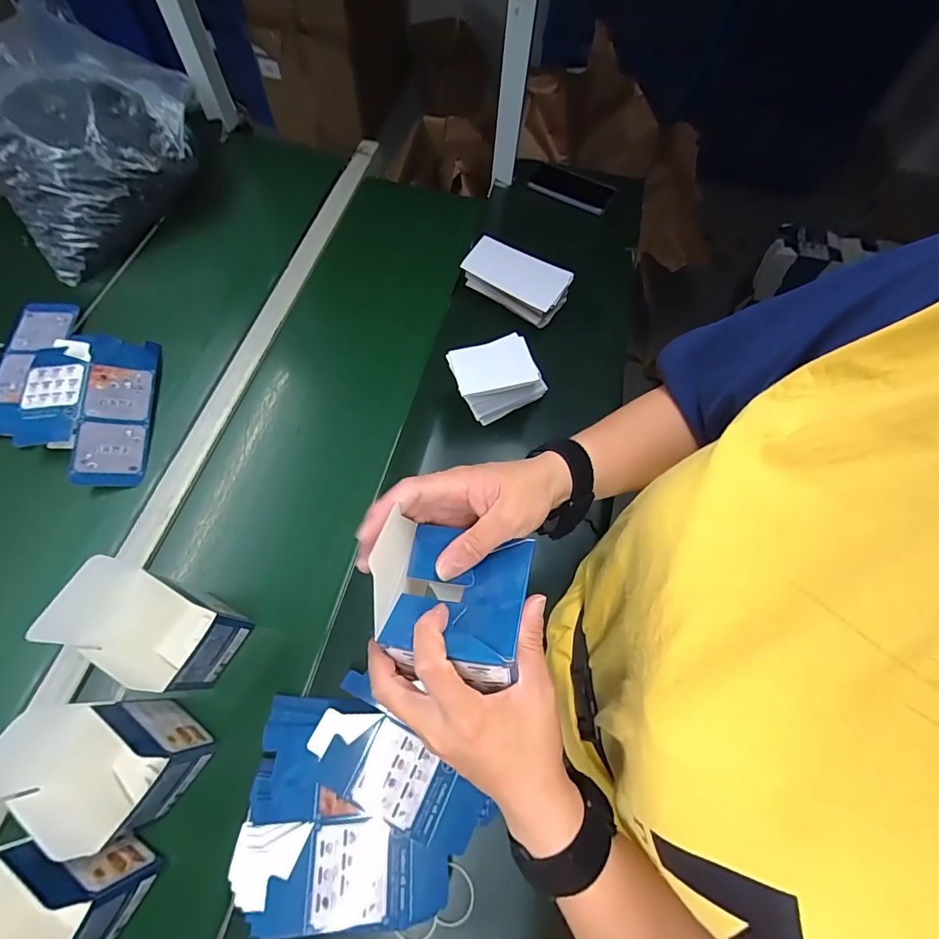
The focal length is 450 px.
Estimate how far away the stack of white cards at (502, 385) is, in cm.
64.8
